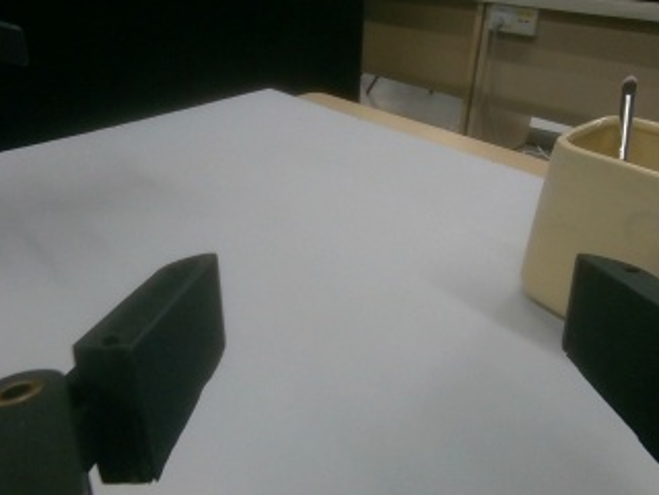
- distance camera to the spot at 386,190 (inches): 16.7
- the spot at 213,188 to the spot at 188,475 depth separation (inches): 8.9
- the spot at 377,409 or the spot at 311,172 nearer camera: spot at 377,409
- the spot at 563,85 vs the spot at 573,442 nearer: spot at 573,442
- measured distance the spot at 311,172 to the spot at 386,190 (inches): 3.3
